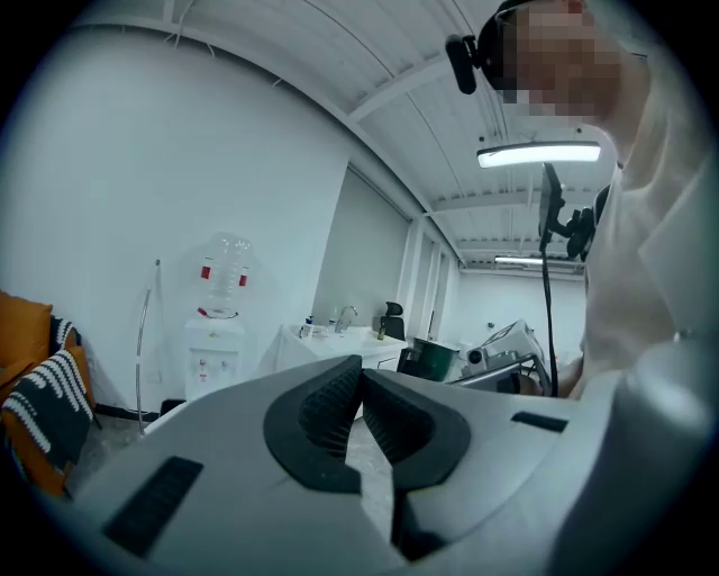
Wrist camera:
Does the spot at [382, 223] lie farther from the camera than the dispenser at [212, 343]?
Yep
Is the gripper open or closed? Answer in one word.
Closed
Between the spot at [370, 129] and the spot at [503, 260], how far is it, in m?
I get 3.88 meters.
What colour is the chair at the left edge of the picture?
The chair is orange.
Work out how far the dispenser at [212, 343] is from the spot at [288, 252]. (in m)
Just about 0.80 meters.
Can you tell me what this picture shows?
It is a wide-angle view from a gripper in a white-walled room, with a person in a pale top on the right and a water dispenser, a sink and an orange chair in the background.
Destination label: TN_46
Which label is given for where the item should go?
The destination label is TN_46.
